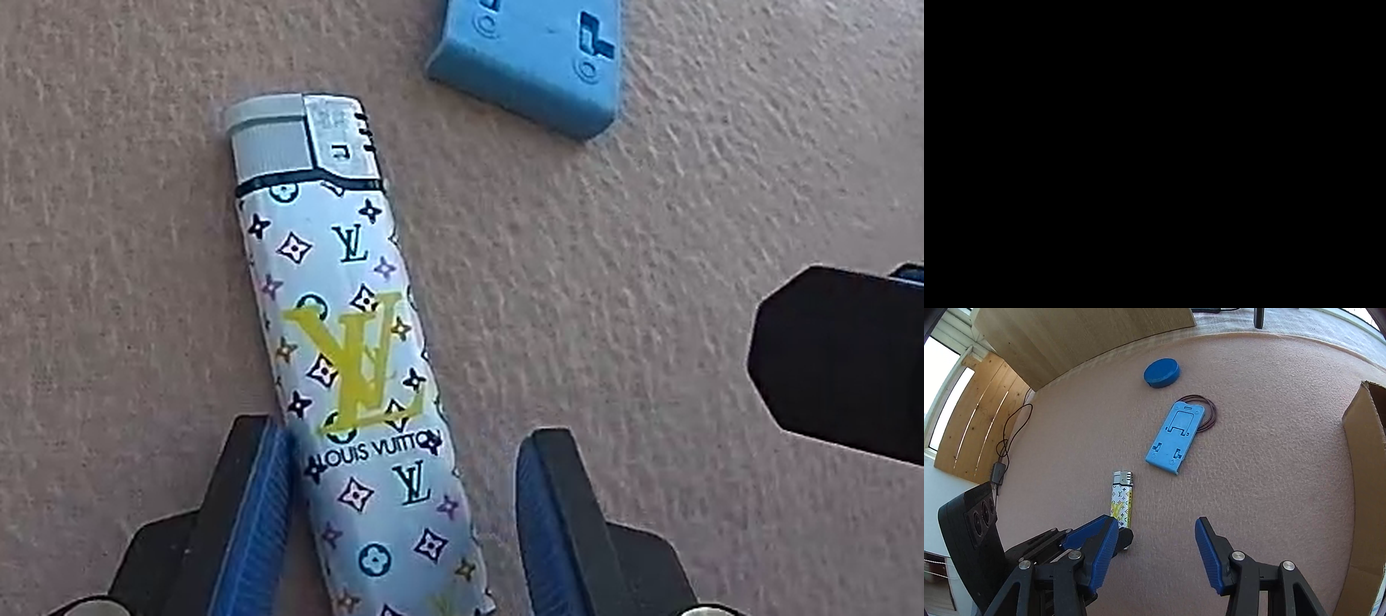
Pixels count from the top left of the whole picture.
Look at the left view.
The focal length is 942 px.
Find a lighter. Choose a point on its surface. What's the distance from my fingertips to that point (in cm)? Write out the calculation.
Where the fingertips would meet: pixel (404, 447), depth ≈ 13.1 cm
Lighter: pixel (357, 365), depth ≈ 12.5 cm
Ahead = object depth − fingertip depth = 12.5 − 13.1 = -0.6 cm
Right of the fingertips ≈ -0.6 cm
Down from the fingertips ≈ -1.3 cm
Straight-line distance = √(ahead² + right² + down²) = √((-0.6)² + (-0.6)² + (-1.3)²) = 1.6 cm
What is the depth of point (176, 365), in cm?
12.6
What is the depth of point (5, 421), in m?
0.113
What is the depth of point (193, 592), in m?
0.082
